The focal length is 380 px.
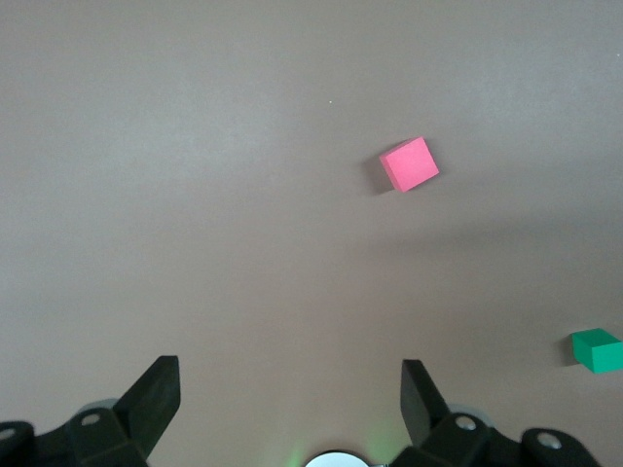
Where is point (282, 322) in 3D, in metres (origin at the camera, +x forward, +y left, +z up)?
(0.666, 0.056, -0.150)

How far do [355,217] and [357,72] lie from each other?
225mm

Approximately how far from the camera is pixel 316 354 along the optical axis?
2.225ft

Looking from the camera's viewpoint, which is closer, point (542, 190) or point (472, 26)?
point (472, 26)

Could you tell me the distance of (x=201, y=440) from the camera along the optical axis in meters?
0.723

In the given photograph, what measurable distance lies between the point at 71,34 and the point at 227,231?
0.381 meters

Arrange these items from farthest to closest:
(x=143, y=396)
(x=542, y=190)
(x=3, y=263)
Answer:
(x=3, y=263)
(x=542, y=190)
(x=143, y=396)

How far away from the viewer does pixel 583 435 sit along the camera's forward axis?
700 millimetres

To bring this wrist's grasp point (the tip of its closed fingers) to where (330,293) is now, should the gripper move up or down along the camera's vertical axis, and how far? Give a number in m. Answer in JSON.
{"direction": "down", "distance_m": 0.034}

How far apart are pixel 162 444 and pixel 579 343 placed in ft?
2.584

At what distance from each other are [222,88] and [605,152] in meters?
0.612

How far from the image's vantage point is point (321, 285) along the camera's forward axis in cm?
65.0

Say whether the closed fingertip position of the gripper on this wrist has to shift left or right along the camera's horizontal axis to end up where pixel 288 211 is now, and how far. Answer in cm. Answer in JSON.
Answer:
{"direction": "left", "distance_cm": 3.2}

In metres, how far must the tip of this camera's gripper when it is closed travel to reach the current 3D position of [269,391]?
0.582

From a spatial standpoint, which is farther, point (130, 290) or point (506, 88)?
point (130, 290)

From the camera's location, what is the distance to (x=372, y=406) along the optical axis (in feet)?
2.288

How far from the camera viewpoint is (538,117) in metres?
0.583

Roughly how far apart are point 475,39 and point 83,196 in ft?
2.205

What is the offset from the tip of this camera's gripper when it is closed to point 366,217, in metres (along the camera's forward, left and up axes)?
(0.459, -0.096, 0.096)

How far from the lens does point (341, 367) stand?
2.238 ft

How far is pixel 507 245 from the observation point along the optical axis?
2.059 feet

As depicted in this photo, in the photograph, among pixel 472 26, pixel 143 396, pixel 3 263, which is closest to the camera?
pixel 143 396

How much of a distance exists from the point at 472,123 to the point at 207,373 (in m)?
0.626

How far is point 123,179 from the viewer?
0.619m

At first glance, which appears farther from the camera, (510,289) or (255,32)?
(510,289)

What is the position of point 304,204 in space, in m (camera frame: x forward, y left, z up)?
(0.621, 0.017, 0.054)

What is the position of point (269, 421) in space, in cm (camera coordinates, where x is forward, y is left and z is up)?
(71.0, 8.6, -34.8)
